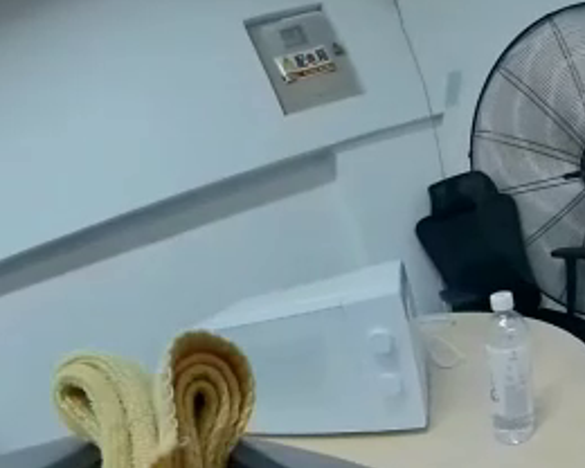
> Work out how far the yellow cloth located at (x=158, y=424) is from the camera's viewpoint.
about 0.08 m
> In terms of distance from the camera, does point (x=257, y=50) exceed point (x=127, y=406)? Write 1 for yes and 0 for no.
1
> How far away does point (x=172, y=1) sit from the point where this was shot?
about 1.58 m
> Is it more than 2.9 m from the camera to point (x=345, y=232)? Write 1 for yes and 0 for no.
0
> What depth would a depth sensor at the camera report for point (x=68, y=5)?
about 1.43 m
